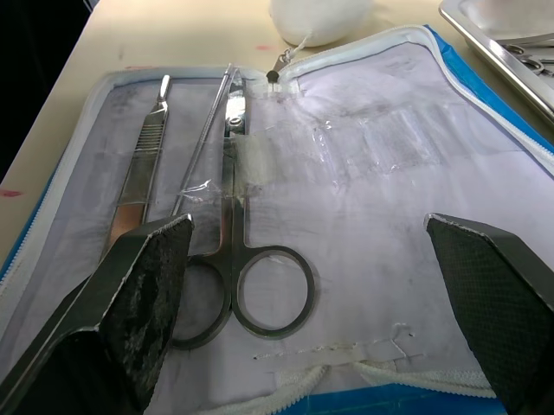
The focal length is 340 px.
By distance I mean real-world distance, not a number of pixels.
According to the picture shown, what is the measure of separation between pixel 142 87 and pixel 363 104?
4.16 inches

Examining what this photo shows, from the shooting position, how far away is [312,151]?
12.9 cm

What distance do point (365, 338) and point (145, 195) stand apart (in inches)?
3.33

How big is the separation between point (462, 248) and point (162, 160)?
10.6cm

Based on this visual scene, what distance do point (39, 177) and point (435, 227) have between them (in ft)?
0.462

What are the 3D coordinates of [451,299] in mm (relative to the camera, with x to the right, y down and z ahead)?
(44, 24, 84)

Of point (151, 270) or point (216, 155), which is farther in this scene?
point (216, 155)

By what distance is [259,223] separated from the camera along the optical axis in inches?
4.38

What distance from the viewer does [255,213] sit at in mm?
113

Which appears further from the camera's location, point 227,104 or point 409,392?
point 227,104

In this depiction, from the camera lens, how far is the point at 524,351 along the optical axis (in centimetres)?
6.1

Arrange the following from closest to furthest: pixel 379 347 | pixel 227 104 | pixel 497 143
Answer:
pixel 379 347, pixel 497 143, pixel 227 104

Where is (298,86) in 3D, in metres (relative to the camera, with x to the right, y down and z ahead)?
(0.010, -0.056, 0.162)

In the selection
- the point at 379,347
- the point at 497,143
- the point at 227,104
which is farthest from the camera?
the point at 227,104

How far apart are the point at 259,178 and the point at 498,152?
0.086 metres

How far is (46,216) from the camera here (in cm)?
10.8

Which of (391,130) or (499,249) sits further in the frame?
(391,130)

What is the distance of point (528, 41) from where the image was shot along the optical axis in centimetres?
20.6

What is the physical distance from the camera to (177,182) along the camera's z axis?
0.401ft

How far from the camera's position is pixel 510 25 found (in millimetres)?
220

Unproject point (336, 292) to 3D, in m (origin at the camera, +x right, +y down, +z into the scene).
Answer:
(0.017, 0.025, 0.095)

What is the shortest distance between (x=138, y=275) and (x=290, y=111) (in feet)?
0.348

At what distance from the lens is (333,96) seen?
6.02 inches
